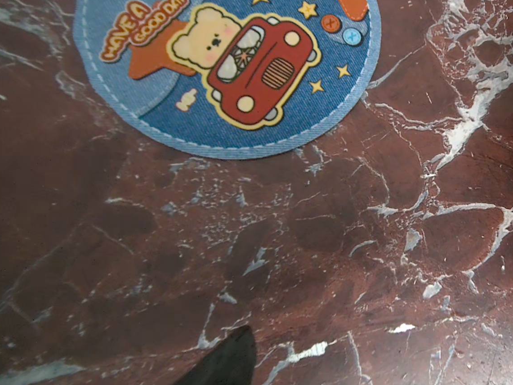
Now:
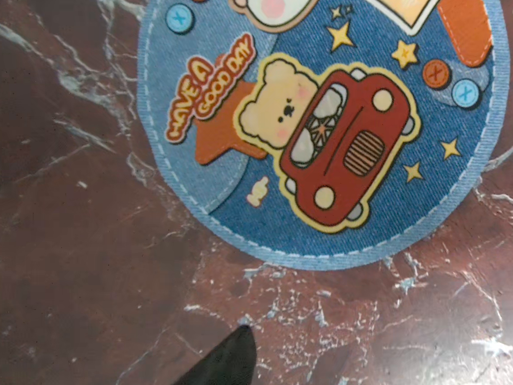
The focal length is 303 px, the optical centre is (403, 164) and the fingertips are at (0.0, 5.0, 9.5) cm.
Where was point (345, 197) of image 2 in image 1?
[262, 103]
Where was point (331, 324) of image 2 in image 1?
[251, 204]
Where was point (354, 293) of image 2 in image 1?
[271, 178]
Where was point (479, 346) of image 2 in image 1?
[373, 211]
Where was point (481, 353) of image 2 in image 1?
[375, 216]
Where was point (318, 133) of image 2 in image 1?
[240, 58]
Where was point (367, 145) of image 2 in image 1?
[280, 67]
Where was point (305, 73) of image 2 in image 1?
[230, 17]
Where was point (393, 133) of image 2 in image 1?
[301, 60]
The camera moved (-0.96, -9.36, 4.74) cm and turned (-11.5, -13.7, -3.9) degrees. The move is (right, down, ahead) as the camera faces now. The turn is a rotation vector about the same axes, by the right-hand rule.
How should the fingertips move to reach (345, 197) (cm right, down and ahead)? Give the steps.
Match in image 1: (262, 103)
Lens distortion: small
With the camera's turn undone = (262, 103) rotated by (11.5, 13.7, 3.9) degrees = (343, 36)
Shift in y = 36 − 197 = -161 px
Pixels from centre = 36 − 164 = -128 px
Depth = (focal length × move down − pixels from centre × move ahead) ÷ shift = (303 × (-9.36) − (-128) × 4.74) ÷ (-161) = (-2836.08 − (-606.72)) ÷ (-161) = -2229.36 ÷ (-161) = 13.8 cm
Right of the camera = (x − centre x) × depth ÷ focal length = (345 − 403) × 13.8 ÷ 303 = -2.6 cm
Down from the camera = (y − centre y) × depth ÷ focal length = (197 − 164) × 13.8 ÷ 303 = 1.5 cm
Offset = (right, down, depth) − fingertips = (-2.6, 1.5, 13.8) − (0.0, 5.0, 9.5) = (-2.6, -3.5, 4.3) cm
Would the fingertips close on that exact spot? no
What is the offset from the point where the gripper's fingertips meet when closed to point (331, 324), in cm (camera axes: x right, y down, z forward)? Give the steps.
Match in image 1: (251, 204)
Lens distortion: small
With the camera's turn undone = (251, 204) rotated by (11.5, 13.7, 3.9) degrees = (334, 135)
Shift in y = 135 − 324 = -189 px
Pixels from centre = 135 − 164 = -29 px
Depth = (focal length × move down − pixels from centre × move ahead) ÷ shift = (303 × (-9.36) − (-29) × 4.74) ÷ (-189) = (-2836.08 − (-137.46)) ÷ (-189) = -2698.62 ÷ (-189) = 14.3 cm
Right of the camera ≈ -3.4 cm
Down from the camera ≈ 7.1 cm
Offset = (right, down, depth) − fingertips = (-3.4, 7.1, 14.3) − (0.0, 5.0, 9.5) = (-3.4, 2.1, 4.8) cm
Would the fingertips close on that exact spot? no
